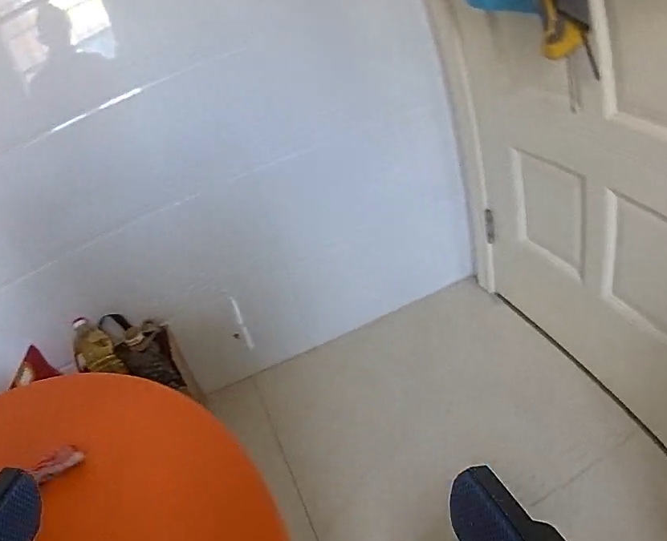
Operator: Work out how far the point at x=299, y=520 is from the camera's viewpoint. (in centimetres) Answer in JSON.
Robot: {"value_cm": 104.1}
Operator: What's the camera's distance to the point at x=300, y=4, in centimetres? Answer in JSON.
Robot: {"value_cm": 111.8}
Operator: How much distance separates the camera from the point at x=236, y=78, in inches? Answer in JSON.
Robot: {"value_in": 44.9}
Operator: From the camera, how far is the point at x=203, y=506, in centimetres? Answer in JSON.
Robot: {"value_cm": 31.5}
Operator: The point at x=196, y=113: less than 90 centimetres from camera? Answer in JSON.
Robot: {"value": false}
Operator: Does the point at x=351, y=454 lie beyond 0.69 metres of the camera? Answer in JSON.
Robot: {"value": true}
